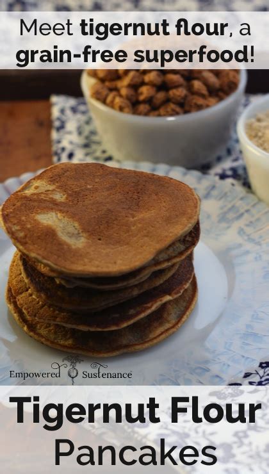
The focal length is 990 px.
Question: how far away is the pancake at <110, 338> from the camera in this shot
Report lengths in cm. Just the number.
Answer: 51.8

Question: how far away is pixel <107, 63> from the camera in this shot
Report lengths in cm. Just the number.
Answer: 67.5

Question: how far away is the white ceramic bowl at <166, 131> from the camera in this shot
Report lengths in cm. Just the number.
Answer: 65.6

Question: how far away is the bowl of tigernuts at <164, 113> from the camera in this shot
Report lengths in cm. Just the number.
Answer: 65.2

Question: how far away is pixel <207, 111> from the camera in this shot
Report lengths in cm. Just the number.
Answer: 65.6

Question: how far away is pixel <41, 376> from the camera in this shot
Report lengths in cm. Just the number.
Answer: 50.9

